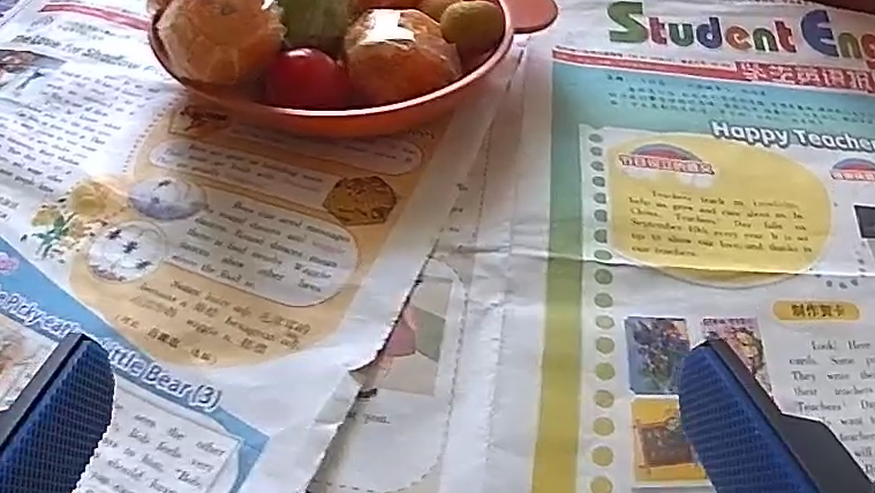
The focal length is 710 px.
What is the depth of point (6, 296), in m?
0.207
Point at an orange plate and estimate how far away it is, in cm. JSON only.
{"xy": [352, 124], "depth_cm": 23.5}
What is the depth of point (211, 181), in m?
0.244
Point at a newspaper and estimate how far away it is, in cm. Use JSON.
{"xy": [749, 199], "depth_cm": 22.8}
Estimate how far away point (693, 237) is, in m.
0.217
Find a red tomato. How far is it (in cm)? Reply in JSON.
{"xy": [306, 77], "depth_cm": 24.7}
